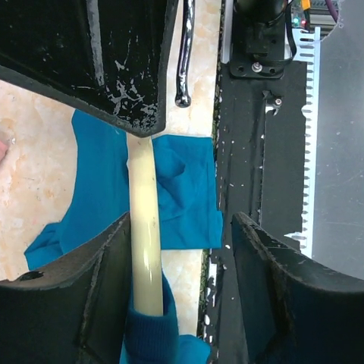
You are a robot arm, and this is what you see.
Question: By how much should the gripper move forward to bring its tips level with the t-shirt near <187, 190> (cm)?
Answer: 15

